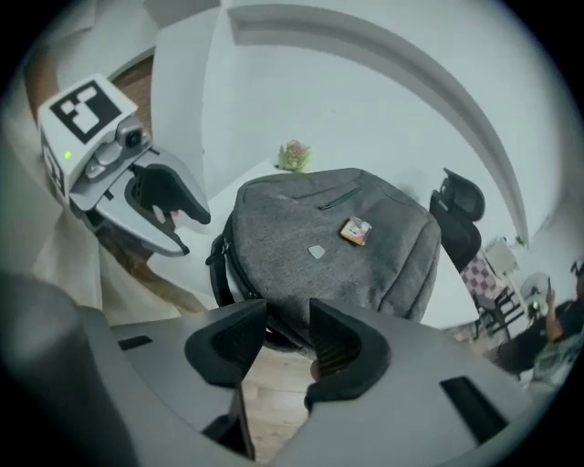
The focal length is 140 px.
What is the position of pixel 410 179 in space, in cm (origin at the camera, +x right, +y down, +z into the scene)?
(74.7, -32.3, 67.3)

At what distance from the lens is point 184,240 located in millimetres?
193

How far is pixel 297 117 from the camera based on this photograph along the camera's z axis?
0.577 m

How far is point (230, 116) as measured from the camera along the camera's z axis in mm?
588

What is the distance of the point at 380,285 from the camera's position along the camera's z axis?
0.522 ft

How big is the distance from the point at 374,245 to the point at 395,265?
1.94 inches

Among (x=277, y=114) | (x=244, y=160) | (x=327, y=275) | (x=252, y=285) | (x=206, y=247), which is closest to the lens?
(x=252, y=285)

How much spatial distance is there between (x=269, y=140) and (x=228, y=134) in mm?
248

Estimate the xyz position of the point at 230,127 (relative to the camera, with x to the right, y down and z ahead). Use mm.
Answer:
(-337, -580, 628)

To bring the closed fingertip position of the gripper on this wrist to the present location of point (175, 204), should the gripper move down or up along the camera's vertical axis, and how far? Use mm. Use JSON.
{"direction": "up", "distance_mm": 84}

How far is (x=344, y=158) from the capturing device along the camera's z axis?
679 mm

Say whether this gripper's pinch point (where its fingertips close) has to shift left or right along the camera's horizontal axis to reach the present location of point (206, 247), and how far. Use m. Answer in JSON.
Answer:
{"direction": "left", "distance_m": 0.123}

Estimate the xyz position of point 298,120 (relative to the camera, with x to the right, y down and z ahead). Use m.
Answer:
(0.041, -0.555, 0.587)

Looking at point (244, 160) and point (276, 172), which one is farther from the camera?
point (244, 160)

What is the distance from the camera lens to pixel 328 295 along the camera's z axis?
0.142m

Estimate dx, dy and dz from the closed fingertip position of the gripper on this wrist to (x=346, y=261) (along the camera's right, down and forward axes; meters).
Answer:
(0.084, -0.011, 0.074)

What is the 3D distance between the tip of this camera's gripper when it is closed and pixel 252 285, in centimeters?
3.6

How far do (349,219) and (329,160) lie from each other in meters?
0.596

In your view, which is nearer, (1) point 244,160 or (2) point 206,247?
(2) point 206,247

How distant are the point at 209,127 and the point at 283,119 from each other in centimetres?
38.2

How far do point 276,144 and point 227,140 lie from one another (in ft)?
0.974

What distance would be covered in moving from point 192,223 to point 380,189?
42.3 centimetres

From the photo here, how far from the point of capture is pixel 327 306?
0.283 ft

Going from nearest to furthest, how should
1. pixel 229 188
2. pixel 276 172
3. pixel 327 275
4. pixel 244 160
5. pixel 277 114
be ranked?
1. pixel 327 275
2. pixel 229 188
3. pixel 276 172
4. pixel 277 114
5. pixel 244 160

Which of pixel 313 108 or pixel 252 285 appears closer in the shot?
pixel 252 285

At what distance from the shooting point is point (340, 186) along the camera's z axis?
0.289 meters

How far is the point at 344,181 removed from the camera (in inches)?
11.93
